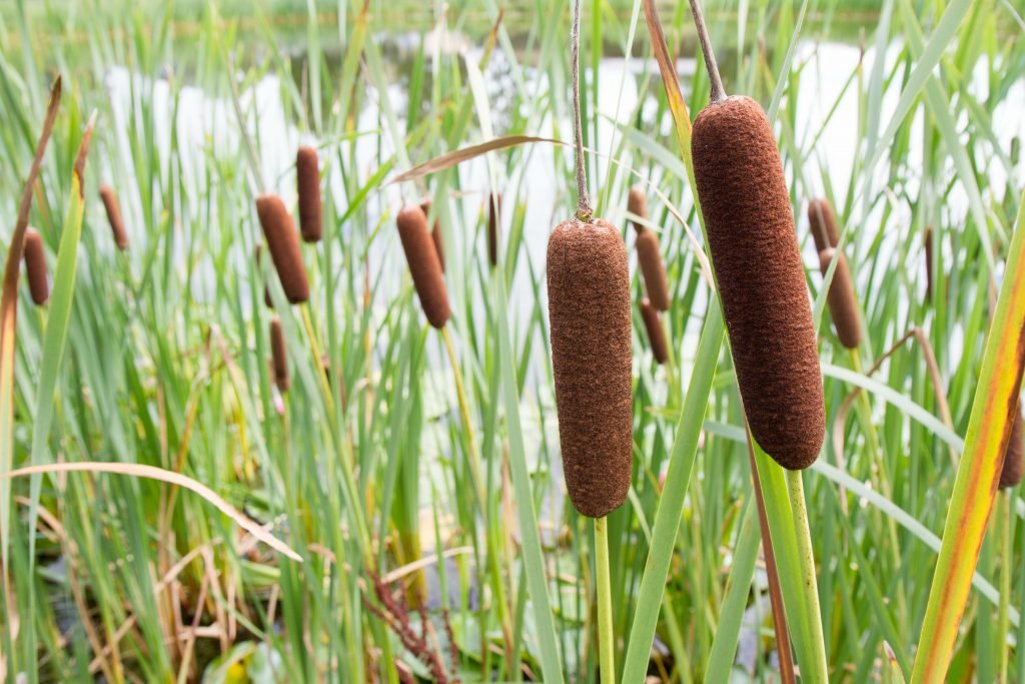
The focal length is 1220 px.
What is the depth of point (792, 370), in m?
0.456
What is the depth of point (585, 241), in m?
0.463
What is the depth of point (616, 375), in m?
0.484
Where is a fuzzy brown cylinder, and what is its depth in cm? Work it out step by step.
Pixel: (760, 278)
Edges: (726, 99), (797, 469)
Apparent size = √((797 - 726)² + (469 - 99)²) = 377 px
Physical size ≈ 13.8 cm
Distance from the camera = focal length × physical size / apparent size = 1220 × 13.8 / 377 = 44.7 cm
